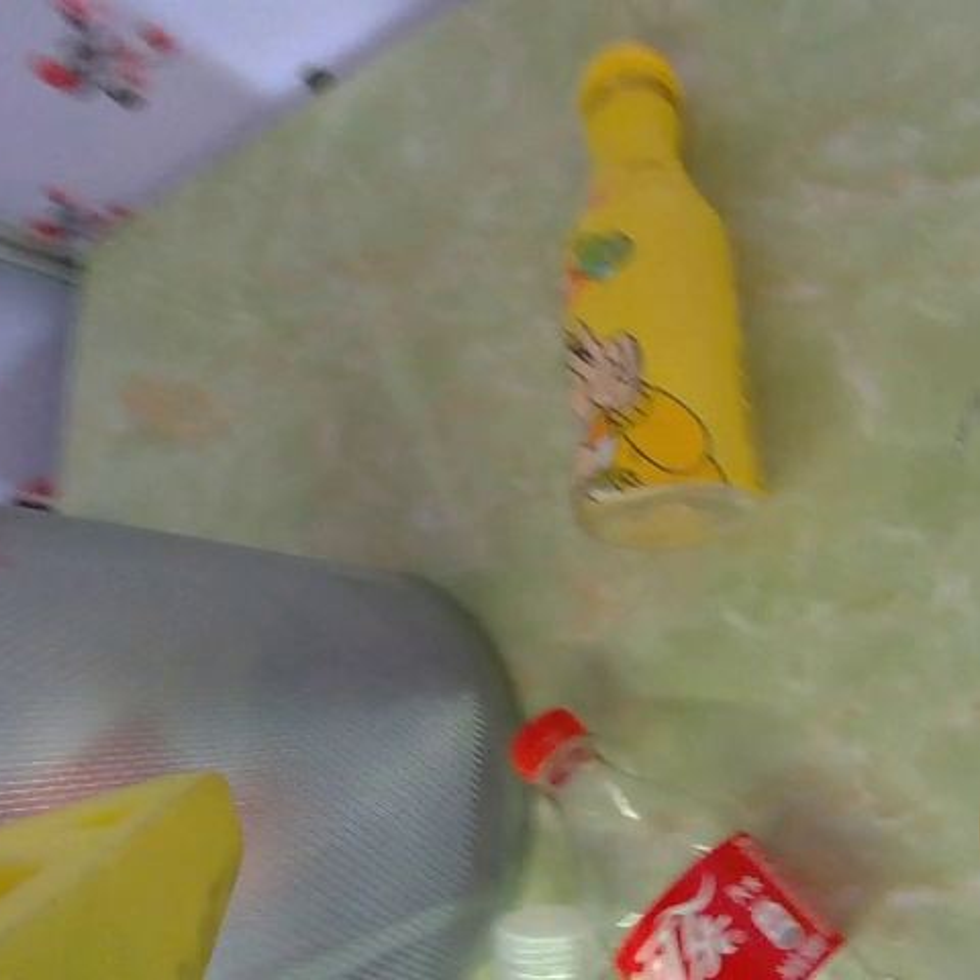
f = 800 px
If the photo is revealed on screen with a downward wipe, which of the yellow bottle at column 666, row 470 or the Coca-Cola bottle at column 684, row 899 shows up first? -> The yellow bottle
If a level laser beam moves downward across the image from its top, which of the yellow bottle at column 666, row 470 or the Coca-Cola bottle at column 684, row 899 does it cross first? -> The yellow bottle
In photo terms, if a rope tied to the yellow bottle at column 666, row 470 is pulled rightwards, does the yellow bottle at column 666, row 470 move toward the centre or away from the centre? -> Away from the centre
